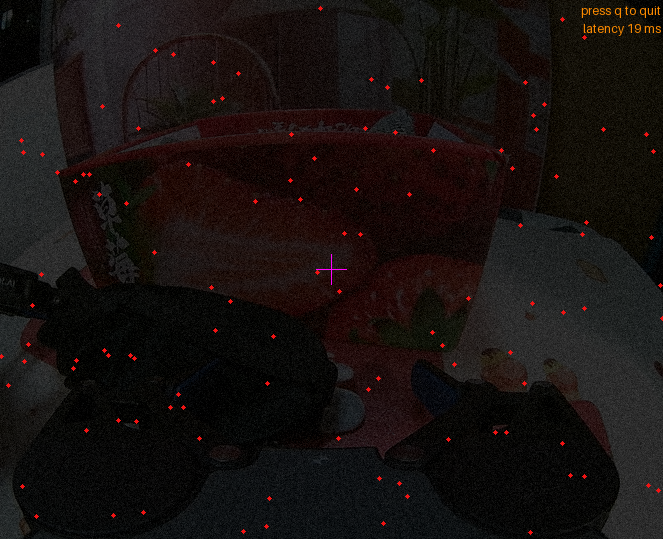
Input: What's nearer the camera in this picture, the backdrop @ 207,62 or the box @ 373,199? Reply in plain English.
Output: The box is closer.
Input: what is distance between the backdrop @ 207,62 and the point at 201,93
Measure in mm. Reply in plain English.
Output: About 70mm apart.
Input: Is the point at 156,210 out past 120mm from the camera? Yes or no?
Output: yes
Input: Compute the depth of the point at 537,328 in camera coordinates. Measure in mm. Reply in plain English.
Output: Roughly 207mm.
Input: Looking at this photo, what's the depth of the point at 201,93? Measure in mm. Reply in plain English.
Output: It's 521mm away.
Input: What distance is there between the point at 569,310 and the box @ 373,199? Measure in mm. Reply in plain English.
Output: About 227mm.
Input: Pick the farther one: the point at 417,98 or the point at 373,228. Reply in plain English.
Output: Looks like the point at 417,98.
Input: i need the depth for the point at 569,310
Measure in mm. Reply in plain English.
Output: Maybe 221mm.
